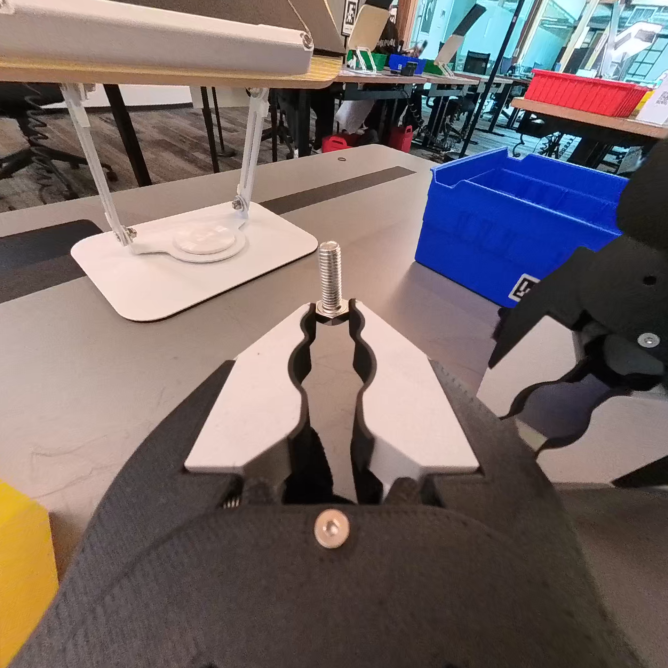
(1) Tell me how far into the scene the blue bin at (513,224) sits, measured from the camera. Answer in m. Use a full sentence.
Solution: The z-distance from the camera to the blue bin at (513,224) is 0.255 m.
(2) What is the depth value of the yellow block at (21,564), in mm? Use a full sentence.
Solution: Seen from the camera, the yellow block at (21,564) lies at a depth of 105 mm.
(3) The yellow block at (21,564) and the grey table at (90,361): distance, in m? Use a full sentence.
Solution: The distance of the yellow block at (21,564) from the grey table at (90,361) is about 0.135 m.
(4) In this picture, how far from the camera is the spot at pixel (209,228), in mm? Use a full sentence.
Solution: Along the camera's viewing axis, the spot at pixel (209,228) is 331 mm out.
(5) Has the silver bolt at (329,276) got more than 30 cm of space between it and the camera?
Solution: no
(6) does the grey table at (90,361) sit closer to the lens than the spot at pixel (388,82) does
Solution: yes
